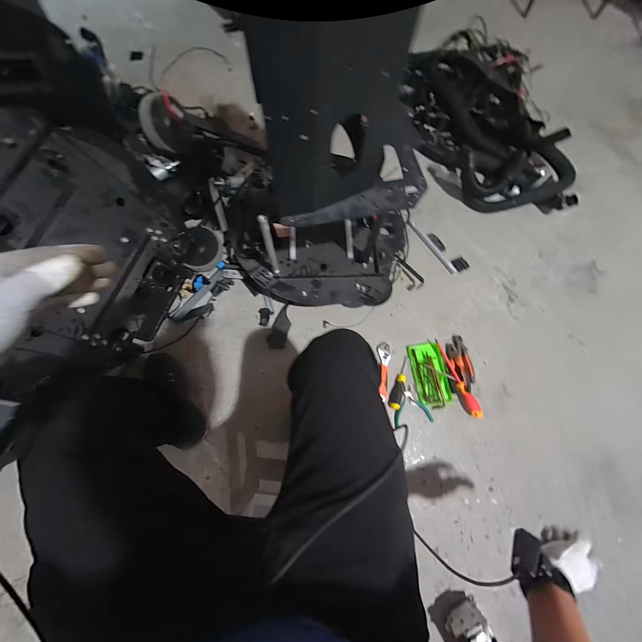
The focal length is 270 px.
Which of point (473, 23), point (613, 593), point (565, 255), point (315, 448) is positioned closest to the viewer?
point (315, 448)

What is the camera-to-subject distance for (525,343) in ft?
2.879

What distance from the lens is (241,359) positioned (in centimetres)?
84.9

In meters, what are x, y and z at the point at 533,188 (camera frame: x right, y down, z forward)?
(0.823, -0.515, 1.051)

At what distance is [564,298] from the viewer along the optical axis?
98.3 cm

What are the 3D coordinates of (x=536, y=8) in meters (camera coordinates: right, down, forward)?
(1.075, -1.558, 1.351)

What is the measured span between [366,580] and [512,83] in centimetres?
158.0

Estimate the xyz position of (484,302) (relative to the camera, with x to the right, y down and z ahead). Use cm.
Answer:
(56.5, -6.4, 93.7)

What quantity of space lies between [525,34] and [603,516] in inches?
85.25

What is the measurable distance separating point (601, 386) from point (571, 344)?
15.8 cm

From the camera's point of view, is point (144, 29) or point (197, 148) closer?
point (197, 148)

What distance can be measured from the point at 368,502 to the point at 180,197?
97.8cm

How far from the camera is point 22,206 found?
53.1 centimetres

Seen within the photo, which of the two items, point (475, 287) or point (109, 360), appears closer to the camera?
point (109, 360)

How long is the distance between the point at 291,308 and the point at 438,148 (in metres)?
0.900

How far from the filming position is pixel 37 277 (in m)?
0.203

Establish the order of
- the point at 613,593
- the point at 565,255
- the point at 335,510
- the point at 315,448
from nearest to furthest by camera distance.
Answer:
the point at 335,510, the point at 315,448, the point at 613,593, the point at 565,255

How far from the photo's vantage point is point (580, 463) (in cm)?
78.3

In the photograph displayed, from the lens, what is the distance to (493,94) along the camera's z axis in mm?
1089

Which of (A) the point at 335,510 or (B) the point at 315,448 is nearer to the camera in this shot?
(A) the point at 335,510

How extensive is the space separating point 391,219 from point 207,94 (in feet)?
3.239

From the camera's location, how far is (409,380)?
2.781ft

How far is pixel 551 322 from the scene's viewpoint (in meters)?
0.933
